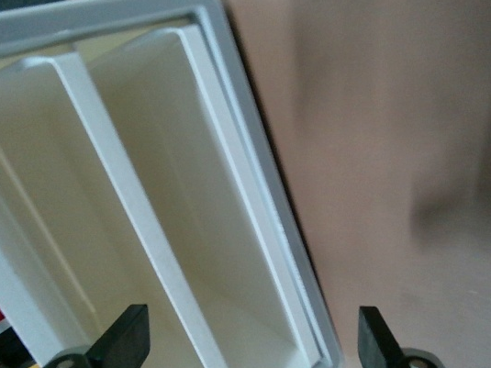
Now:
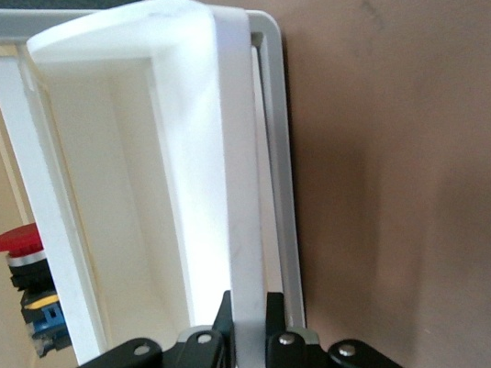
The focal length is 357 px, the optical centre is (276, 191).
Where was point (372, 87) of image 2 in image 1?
[342, 30]
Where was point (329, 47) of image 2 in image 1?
[280, 0]
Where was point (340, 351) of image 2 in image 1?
on the gripper
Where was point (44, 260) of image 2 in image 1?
[13, 326]
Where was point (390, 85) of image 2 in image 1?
[364, 20]
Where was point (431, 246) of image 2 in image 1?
[457, 194]
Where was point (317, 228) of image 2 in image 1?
[316, 209]
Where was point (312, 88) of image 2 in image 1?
[273, 54]
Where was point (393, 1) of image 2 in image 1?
out of view
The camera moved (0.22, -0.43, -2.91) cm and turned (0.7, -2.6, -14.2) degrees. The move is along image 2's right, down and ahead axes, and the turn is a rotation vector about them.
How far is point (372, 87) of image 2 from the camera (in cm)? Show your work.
In image 1: (342, 30)
Lens distortion: small
With the camera's turn undone = (342, 30) rotated by (-0.7, 2.6, 14.2) degrees = (396, 57)
Disparity in y = 57 - 87 = -30 px
Pixels from centre = 57 - 191 = -134 px
Depth = (focal length * move down - pixels from centre * move ahead) / disparity = (357 * (-0.43) - (-134) * (-2.91)) / (-30) = (-153.51 - 389.94) / (-30) = -543.45 / (-30) = 18.1 cm
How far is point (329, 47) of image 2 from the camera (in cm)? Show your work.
In image 1: (280, 0)
Lens distortion: small
With the camera's turn undone = (280, 0) rotated by (-0.7, 2.6, 14.2) degrees = (342, 13)
Disparity in y = 13 - 47 = -34 px
Pixels from centre = 13 - 191 = -178 px
Depth = (focal length * move down - pixels from centre * move ahead) / disparity = (357 * (-0.43) - (-178) * (-2.91)) / (-34) = (-153.51 - 517.98) / (-34) = -671.49 / (-34) = 19.7 cm
